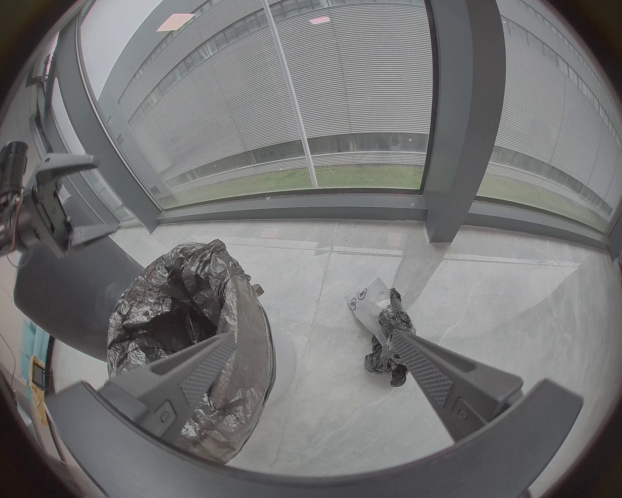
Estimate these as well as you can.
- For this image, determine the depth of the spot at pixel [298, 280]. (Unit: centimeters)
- 41.1 centimeters
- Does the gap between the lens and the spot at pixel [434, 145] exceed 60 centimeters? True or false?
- false
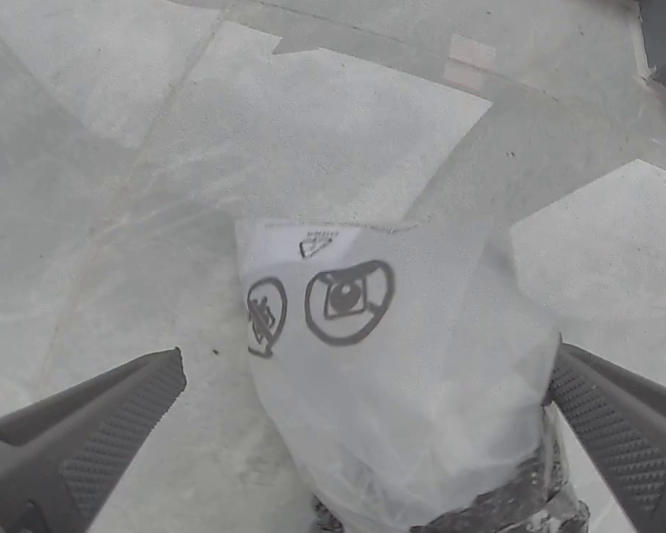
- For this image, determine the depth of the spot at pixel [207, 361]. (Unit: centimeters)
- 14.9 centimeters
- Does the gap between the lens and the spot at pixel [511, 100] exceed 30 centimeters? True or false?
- false
